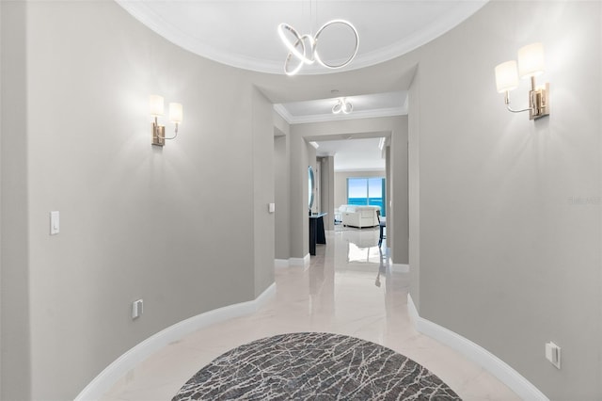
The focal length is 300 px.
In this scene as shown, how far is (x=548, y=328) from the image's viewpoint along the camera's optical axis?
5.56ft

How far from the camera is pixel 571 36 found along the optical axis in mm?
1526

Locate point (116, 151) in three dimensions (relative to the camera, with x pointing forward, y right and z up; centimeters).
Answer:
(209, -130, 35)

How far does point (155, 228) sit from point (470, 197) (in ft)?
8.48

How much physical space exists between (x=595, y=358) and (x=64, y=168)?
9.54ft

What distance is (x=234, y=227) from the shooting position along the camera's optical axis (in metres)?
3.25

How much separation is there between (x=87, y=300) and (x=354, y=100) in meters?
4.21

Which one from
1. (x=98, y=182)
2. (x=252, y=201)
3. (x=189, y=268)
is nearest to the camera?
(x=98, y=182)

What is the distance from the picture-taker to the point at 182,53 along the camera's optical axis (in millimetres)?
2746

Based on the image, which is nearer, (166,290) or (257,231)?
(166,290)

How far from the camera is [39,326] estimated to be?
59.5 inches

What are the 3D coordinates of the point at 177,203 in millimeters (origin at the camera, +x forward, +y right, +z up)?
(2713, -1128, -30)

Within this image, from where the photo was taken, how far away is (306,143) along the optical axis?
5.92 m

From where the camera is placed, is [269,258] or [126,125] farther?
[269,258]

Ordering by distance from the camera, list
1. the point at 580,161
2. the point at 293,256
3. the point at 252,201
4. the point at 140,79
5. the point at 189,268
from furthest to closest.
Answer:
the point at 293,256 > the point at 252,201 > the point at 189,268 > the point at 140,79 > the point at 580,161

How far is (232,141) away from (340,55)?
146cm

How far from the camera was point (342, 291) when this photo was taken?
13.6 ft

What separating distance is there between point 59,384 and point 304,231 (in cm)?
431

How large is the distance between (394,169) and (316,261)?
7.84 feet

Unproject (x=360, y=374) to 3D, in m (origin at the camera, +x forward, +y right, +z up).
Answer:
(2.21, 0.44, -1.29)

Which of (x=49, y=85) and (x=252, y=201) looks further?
(x=252, y=201)

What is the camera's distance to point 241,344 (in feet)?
8.65

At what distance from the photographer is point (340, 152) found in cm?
987
